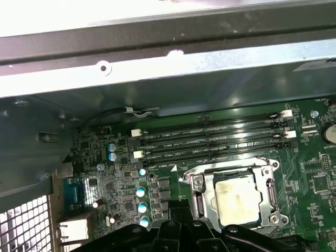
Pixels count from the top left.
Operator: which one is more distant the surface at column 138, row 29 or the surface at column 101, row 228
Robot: the surface at column 101, row 228
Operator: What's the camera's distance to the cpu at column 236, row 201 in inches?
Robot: 7.9 in
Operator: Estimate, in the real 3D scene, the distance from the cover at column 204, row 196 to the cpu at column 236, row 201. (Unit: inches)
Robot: 1.2 in
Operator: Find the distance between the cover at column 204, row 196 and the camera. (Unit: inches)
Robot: 7.9 in
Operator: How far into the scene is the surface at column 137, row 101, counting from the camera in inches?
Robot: 6.0 in
